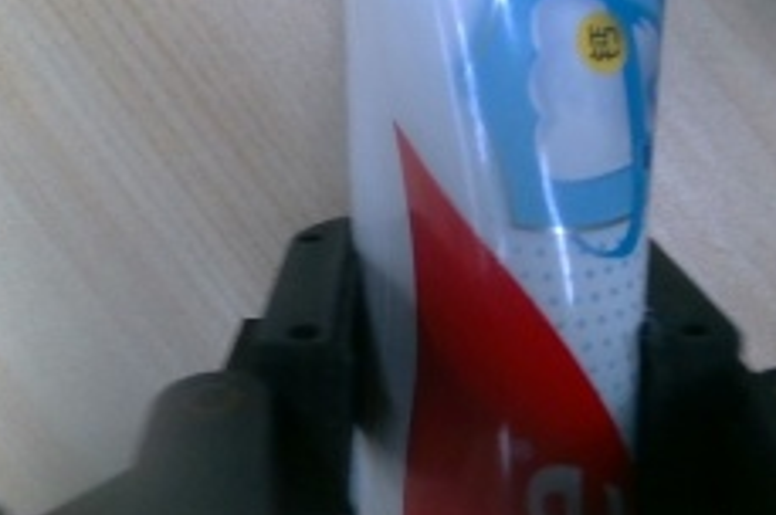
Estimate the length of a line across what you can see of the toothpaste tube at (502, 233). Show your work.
Actual span ≈ 2.9 cm
Edge pixels: (357, 233), (642, 233)
Span in the image = 642 − 357 = 285 px
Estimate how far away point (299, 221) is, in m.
0.113
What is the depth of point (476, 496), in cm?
6.9
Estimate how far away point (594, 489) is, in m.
0.068
